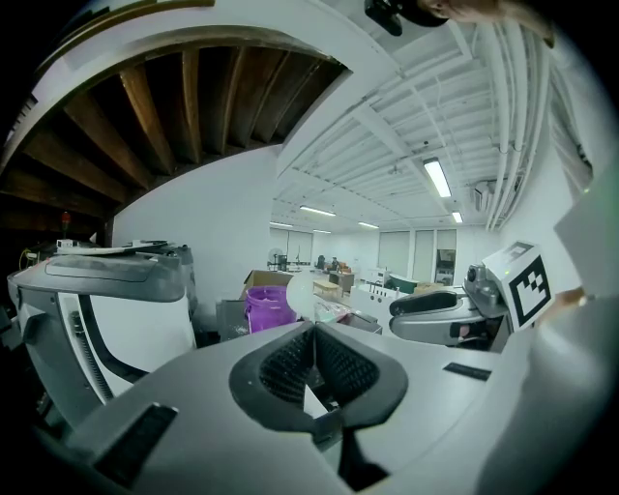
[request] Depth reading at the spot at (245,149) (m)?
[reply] Around 1.42 m
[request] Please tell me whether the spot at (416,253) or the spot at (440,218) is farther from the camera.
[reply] The spot at (416,253)
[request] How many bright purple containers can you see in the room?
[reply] Just one
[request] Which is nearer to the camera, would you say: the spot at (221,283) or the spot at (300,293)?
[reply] The spot at (300,293)
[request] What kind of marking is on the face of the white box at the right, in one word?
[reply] Fiducial
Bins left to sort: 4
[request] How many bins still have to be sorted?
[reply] 4 bins
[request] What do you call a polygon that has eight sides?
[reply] A polygon with eight sides is called an octagon.
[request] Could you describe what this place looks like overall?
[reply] It's a large indoor workspace with white walls, exposed pipes and long ceiling lights, seen through a wide fisheye lens. A curved wooden staircase passes overhead on the left, with bulky grey and white machines below it and on the right. Dark gripper jaws sit in the foreground, and the far end of the room looks cluttered.
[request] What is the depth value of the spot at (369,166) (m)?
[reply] Around 2.16 m
